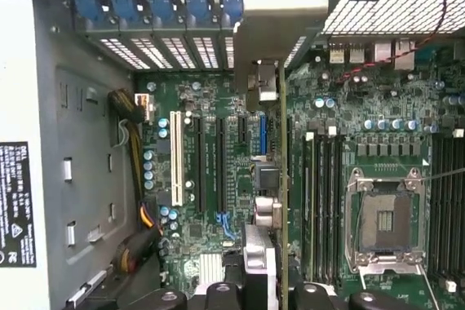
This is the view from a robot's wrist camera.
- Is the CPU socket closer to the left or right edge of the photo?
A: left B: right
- B
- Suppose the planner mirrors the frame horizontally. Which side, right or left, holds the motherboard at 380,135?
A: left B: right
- A
